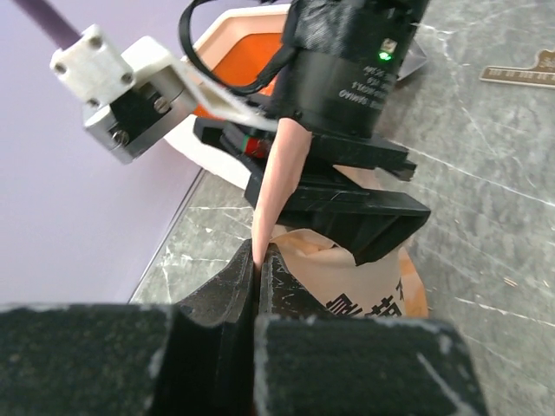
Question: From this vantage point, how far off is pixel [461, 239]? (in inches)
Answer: 14.3 in

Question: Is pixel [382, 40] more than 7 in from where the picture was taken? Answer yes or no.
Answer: no

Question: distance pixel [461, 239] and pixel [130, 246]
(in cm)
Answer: 55.1 cm

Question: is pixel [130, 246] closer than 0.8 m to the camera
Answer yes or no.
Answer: yes

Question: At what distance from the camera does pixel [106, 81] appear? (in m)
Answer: 0.115 m

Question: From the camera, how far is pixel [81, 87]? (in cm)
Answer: 11.3 cm

